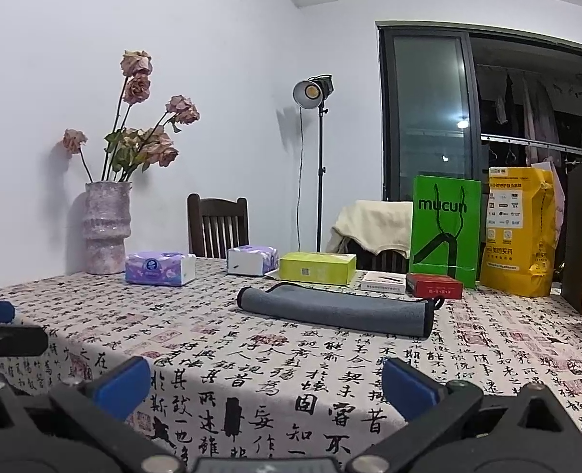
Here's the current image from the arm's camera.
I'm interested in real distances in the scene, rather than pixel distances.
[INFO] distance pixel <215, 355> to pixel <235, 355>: 23 mm
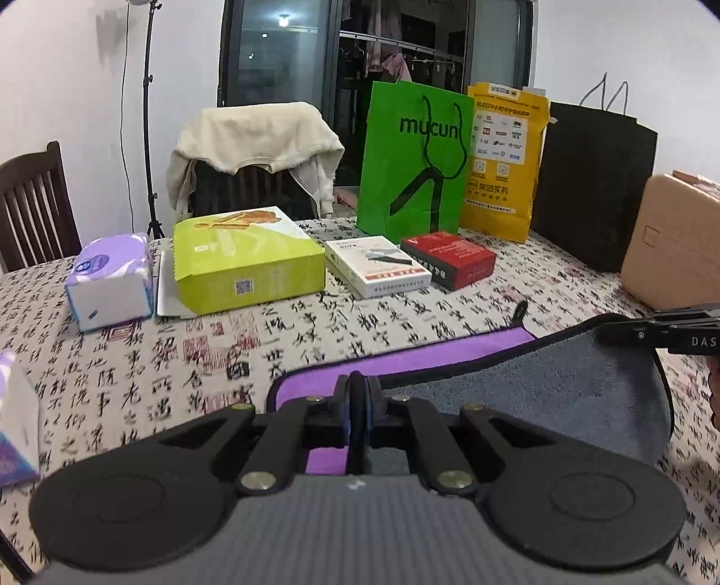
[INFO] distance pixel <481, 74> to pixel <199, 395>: 2755 mm
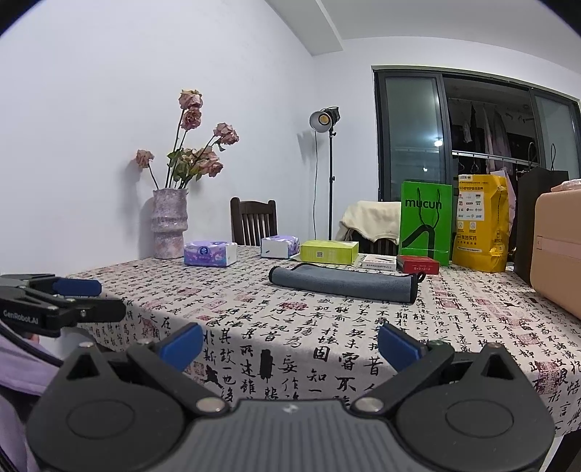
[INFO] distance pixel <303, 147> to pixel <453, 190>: 1610 mm
